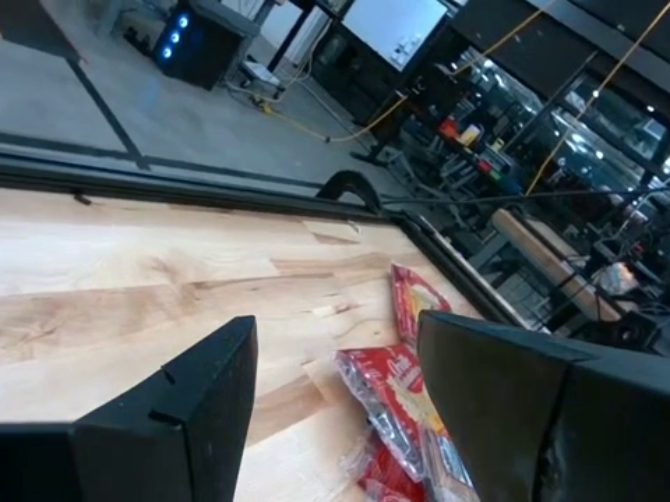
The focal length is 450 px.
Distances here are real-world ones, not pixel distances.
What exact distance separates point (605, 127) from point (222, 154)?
283.6cm

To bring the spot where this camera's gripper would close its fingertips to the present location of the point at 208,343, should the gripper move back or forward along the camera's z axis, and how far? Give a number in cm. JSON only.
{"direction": "back", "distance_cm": 2.4}

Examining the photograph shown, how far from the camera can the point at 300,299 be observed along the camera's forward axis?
43.9 cm

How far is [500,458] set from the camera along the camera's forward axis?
74 mm

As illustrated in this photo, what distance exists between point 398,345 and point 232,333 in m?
0.385

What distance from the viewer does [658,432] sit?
0.046m

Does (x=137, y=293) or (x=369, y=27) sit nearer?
(x=137, y=293)

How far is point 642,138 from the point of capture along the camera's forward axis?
3454 millimetres

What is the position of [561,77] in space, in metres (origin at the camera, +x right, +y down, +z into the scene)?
(1.678, -1.296, 3.526)

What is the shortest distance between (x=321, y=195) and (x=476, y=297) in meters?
0.312

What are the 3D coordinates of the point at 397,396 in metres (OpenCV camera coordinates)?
(0.049, 0.119, 0.371)

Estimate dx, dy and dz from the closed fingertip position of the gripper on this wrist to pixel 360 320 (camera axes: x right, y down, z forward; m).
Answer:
(0.026, 0.053, 0.376)

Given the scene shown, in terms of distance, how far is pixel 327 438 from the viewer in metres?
0.323

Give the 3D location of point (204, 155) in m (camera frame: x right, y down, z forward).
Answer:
(-0.655, -0.477, 2.210)

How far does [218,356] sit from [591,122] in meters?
4.044

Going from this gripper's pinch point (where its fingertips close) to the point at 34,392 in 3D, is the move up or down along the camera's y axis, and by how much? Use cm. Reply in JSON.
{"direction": "down", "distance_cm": 5.1}

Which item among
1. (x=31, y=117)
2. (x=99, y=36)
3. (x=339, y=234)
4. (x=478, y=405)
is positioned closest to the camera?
(x=478, y=405)

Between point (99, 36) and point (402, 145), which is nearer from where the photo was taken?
point (99, 36)

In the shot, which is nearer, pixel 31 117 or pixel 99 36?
pixel 31 117

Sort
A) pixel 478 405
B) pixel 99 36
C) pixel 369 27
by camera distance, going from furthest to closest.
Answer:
pixel 369 27 > pixel 99 36 > pixel 478 405

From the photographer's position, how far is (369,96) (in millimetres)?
3745

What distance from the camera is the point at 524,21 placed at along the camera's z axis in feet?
11.696

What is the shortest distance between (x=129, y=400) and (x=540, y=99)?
395.1 cm

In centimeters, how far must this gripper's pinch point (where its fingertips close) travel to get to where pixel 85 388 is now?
18.9

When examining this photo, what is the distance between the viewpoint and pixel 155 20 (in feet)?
9.149

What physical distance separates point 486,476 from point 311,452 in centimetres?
24.8

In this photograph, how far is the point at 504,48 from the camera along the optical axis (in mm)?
3605
